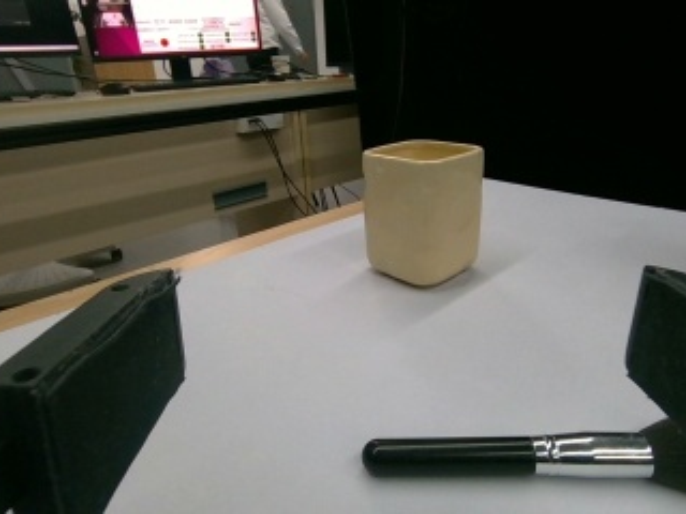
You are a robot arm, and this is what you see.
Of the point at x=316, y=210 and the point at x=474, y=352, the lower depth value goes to the point at x=474, y=352.
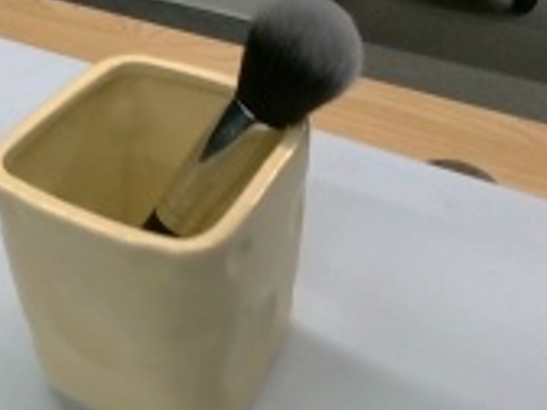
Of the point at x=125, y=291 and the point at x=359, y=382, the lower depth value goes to the point at x=125, y=291.
